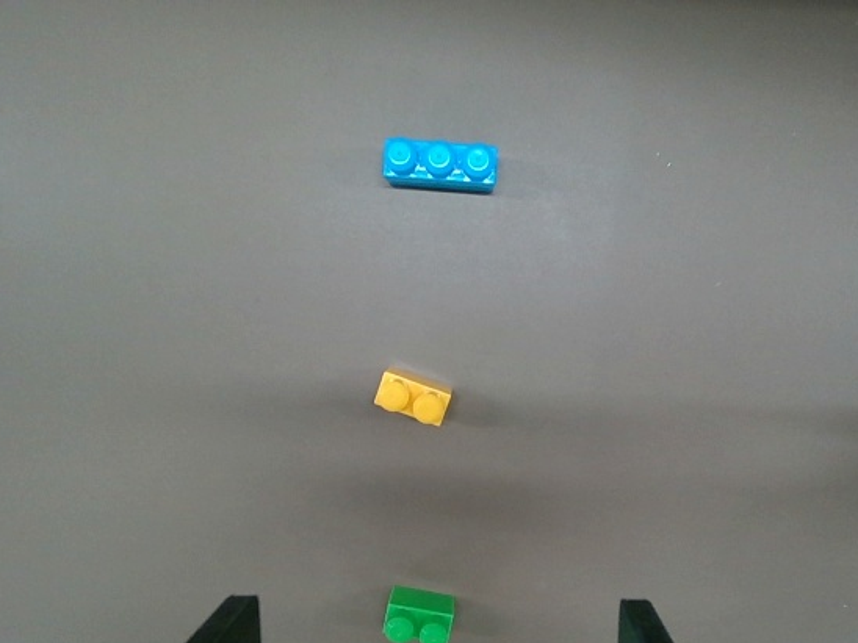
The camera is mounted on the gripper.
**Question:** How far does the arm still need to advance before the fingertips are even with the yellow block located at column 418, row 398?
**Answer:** About 36.4 centimetres.

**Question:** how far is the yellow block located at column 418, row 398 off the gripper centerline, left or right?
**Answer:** 4.4 centimetres to the left or so.

